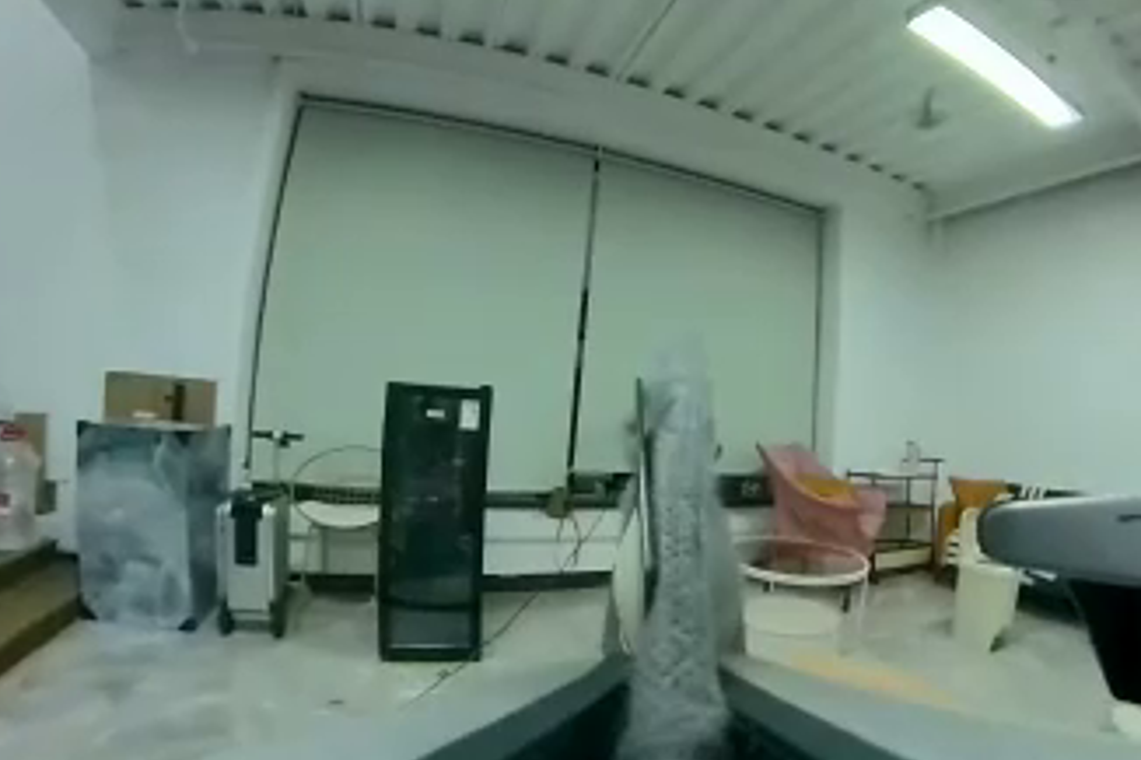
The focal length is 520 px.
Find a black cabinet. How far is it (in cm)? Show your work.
Pixel: (439, 527)
Edges: (378, 520), (483, 525)
Apparent span = √((483 − 378)² + (525 − 520)²) = 105 px
Actual span ≈ 39.3 cm
Distance from the camera = focal length × actual span / apparent span = 520 × 39.3 / 105 = 194.6 cm
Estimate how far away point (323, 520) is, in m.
2.076
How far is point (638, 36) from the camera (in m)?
2.512
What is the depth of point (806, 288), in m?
3.789
